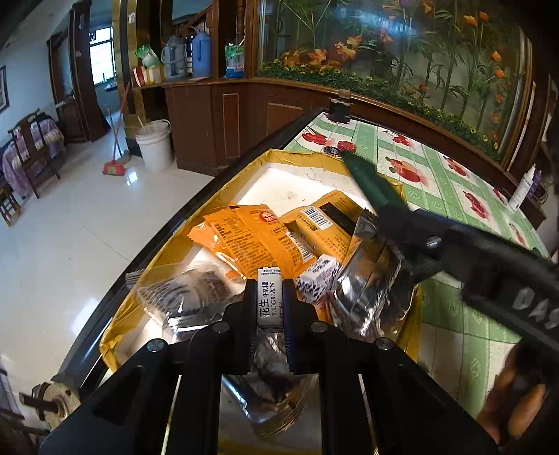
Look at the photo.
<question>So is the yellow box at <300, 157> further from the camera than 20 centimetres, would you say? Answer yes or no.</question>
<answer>yes</answer>
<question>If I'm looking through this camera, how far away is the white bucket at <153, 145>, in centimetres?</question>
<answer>Estimated at 145.5 centimetres.</answer>
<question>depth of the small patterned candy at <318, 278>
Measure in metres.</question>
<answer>Close to 0.143 metres.</answer>
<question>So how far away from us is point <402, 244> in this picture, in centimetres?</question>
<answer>The camera is 9.3 centimetres from point <402, 244>.</answer>
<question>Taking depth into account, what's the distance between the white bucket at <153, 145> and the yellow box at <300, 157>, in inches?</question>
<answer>My estimate is 64.3 inches.</answer>
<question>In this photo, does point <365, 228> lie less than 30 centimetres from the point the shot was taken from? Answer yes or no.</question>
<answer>yes</answer>
